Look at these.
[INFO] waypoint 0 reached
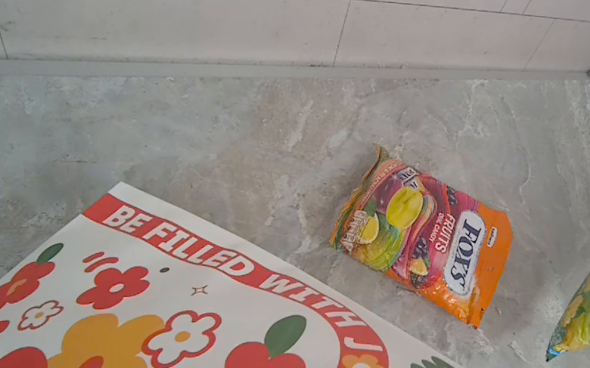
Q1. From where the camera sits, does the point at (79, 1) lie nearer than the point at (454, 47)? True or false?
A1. true

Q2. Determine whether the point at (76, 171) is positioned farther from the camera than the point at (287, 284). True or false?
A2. true

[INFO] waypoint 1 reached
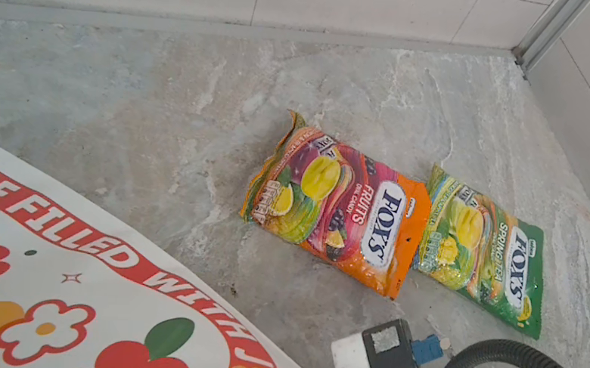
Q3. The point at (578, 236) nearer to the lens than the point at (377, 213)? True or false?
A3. false

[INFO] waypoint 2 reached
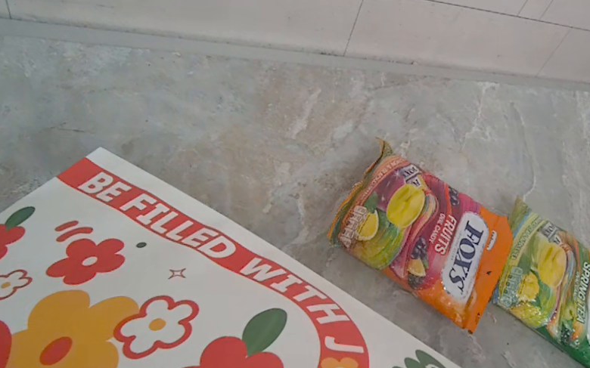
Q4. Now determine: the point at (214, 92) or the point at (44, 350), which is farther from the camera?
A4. the point at (214, 92)

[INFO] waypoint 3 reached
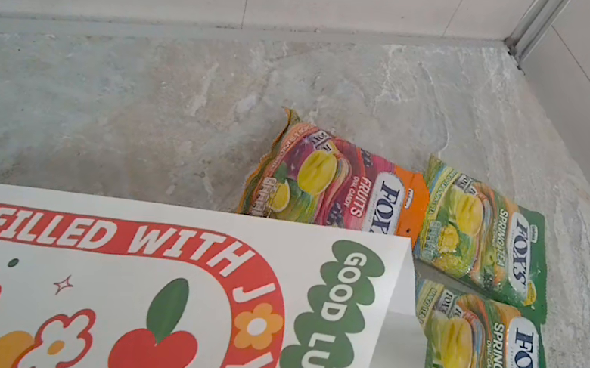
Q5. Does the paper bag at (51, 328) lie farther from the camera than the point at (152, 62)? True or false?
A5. false

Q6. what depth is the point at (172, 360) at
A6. 189 mm

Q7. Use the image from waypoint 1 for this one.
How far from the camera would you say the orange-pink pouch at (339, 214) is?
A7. 469 mm

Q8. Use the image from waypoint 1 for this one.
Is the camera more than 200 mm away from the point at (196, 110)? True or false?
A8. true

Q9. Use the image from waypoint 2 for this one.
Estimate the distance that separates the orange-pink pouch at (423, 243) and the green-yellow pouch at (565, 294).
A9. 161 mm

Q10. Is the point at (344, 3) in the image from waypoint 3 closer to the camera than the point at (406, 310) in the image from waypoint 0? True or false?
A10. false

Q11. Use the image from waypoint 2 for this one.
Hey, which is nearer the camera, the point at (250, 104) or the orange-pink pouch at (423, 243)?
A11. the orange-pink pouch at (423, 243)

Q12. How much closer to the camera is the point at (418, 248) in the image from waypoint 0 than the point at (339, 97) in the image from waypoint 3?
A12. 130 mm

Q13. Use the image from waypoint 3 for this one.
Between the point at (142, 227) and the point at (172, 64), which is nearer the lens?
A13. the point at (142, 227)

